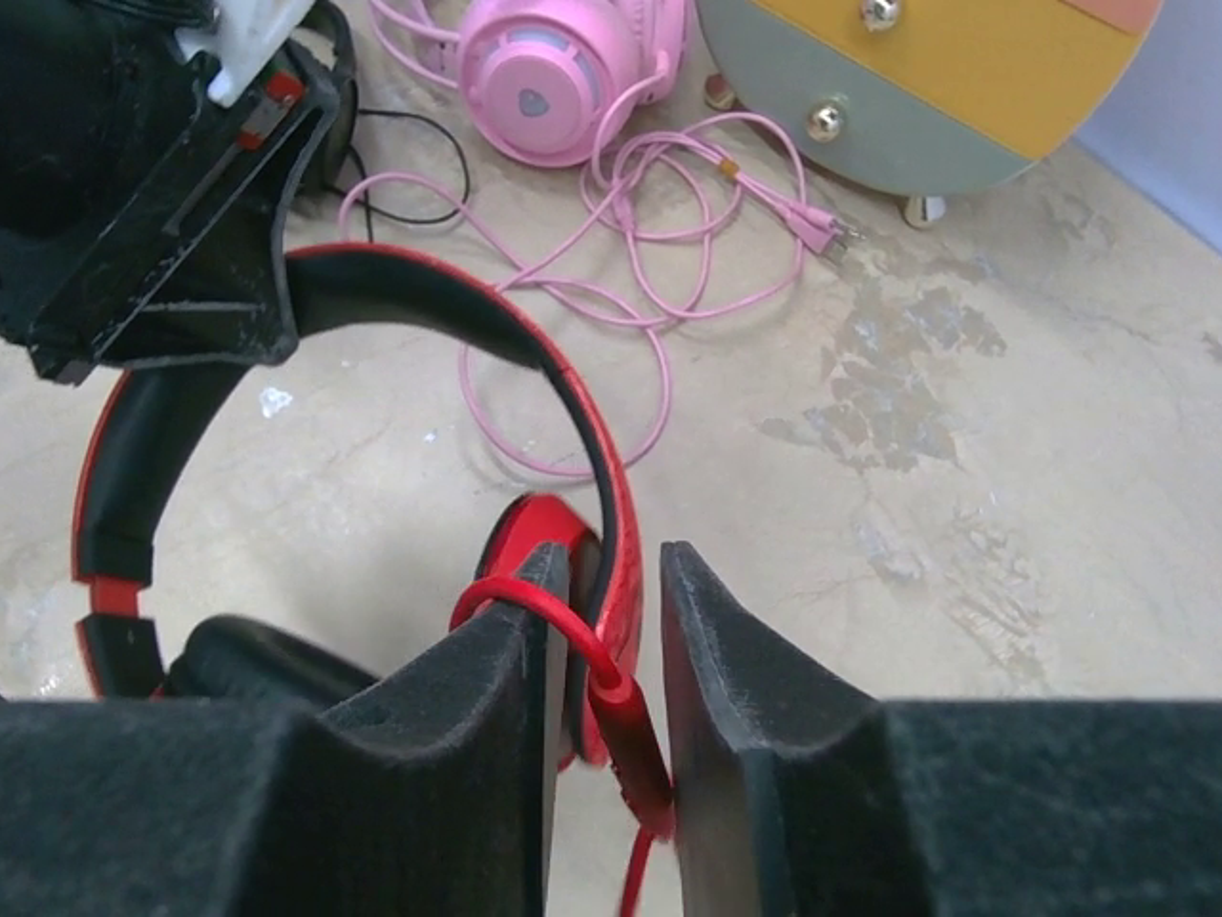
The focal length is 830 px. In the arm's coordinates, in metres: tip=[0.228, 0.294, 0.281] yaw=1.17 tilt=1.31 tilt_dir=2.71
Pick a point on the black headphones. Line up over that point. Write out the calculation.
Black headphones: pixel (356, 285)
Spot straight below the gripper: (555, 731)
Gap right in the picture ≈ -0.074 m
Gap up in the picture ≈ 0.114 m
Picture right, in the arm's axes = (cos(yaw), sin(yaw)) = (cos(1.17), sin(1.17)) = (0.390, 0.921)
Picture up, in the arm's axes = (-sin(yaw), cos(yaw)) = (-0.921, 0.390)
Move = gap right × picture right + gap up × picture up = -0.074 × (0.390, 0.921) + 0.114 × (-0.921, 0.390) = (-0.134, -0.024) m
Goal = tip + move = (0.228, 0.294) + (-0.134, -0.024) = (0.094, 0.270) m
Length of the move = √((-0.134)² + (-0.024)²) = 0.136 m
Already lined up (within 0.02 m)? 0.136 ≥ 0.02, so no
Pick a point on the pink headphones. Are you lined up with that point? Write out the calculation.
Pink headphones: pixel (554, 65)
Spot straight below the gripper: (555, 731)
Gap right in the picture ≈ -0.015 m
Gap up in the picture ≈ 0.329 m
Picture right, in the arm's axes = (cos(yaw), sin(yaw)) = (cos(1.17), sin(1.17)) = (0.390, 0.921)
Picture up, in the arm's axes = (-sin(yaw), cos(yaw)) = (-0.921, 0.390)
Move = gap right × picture right + gap up × picture up = -0.015 × (0.390, 0.921) + 0.329 × (-0.921, 0.390) = (-0.309, 0.114) m
Goal = tip + move = (0.228, 0.294) + (-0.309, 0.114) = (-0.081, 0.408) m
Length of the move = √((-0.309)² + 0.114²) = 0.329 m
Lined up (within 0.02 m)? 0.329 ≥ 0.02, so no
